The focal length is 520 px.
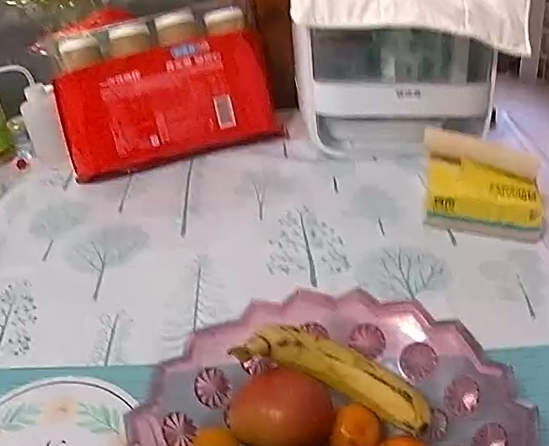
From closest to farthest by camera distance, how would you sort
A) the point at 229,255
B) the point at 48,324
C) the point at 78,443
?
1. the point at 78,443
2. the point at 48,324
3. the point at 229,255

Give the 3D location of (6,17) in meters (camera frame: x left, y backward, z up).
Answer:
(0.434, -0.745, 0.374)

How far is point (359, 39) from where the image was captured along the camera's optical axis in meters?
0.596

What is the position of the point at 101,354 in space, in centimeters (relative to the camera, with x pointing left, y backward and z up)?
(15.9, -44.2, -11.8)

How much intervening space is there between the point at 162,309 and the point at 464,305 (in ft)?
0.954

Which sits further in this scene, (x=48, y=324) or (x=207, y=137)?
(x=207, y=137)

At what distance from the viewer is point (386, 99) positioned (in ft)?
2.014

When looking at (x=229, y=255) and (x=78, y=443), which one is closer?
(x=78, y=443)

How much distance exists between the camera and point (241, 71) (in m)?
0.684

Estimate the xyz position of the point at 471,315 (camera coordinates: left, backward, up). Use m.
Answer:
(-0.186, -0.454, -0.080)

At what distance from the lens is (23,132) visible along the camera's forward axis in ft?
2.492

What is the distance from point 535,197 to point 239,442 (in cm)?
41.2

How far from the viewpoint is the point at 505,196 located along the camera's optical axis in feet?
1.705

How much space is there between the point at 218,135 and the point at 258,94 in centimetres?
7.9

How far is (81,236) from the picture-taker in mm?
593

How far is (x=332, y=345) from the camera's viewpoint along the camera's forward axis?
14.15 inches

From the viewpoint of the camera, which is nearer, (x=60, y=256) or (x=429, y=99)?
(x=60, y=256)

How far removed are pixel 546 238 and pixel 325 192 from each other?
269mm

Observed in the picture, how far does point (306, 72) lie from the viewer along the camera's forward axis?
2.042 feet

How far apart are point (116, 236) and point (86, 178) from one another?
14.5 cm

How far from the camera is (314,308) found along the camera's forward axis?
389 millimetres

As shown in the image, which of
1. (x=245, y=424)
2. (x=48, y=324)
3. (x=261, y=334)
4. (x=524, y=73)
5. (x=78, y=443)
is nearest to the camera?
(x=245, y=424)

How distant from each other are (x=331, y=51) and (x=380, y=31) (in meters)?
0.068
